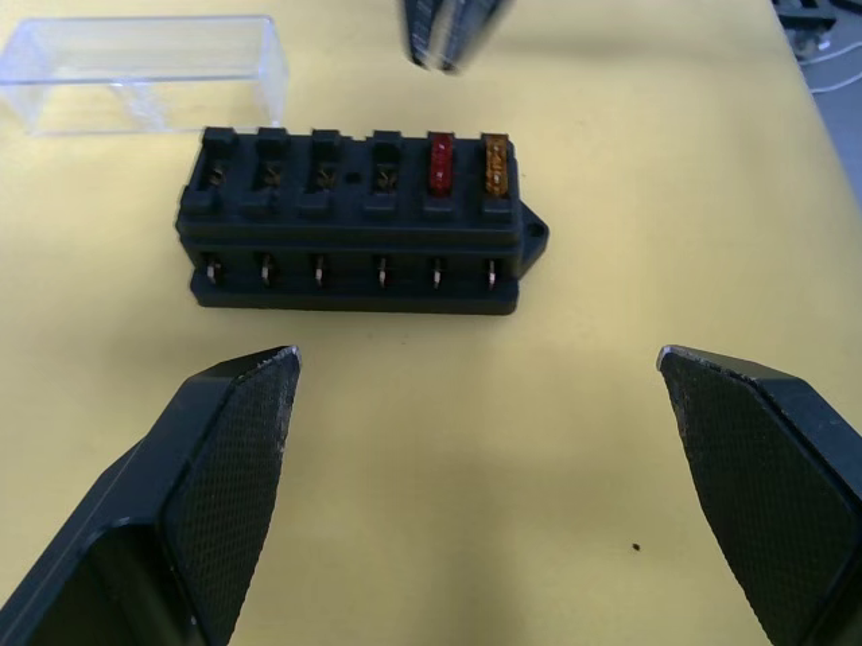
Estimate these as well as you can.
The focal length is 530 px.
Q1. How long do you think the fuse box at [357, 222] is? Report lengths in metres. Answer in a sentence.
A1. At full length, the fuse box at [357, 222] measures close to 0.102 m.

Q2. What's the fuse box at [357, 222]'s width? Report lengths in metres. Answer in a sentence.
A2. For the fuse box at [357, 222], the width is 0.048 m.

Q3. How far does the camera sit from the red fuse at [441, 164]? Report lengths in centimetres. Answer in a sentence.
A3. Seen from the camera, the red fuse at [441, 164] lies at a depth of 13.9 cm.

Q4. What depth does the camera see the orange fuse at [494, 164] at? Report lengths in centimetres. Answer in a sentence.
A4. The orange fuse at [494, 164] is at a depth of 13.8 cm.

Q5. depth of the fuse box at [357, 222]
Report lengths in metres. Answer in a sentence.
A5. The camera is separated from the fuse box at [357, 222] by 0.135 m.

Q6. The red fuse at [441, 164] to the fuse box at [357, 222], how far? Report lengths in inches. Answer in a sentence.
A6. The 3D distance between the red fuse at [441, 164] and the fuse box at [357, 222] comes to 1.1 in.

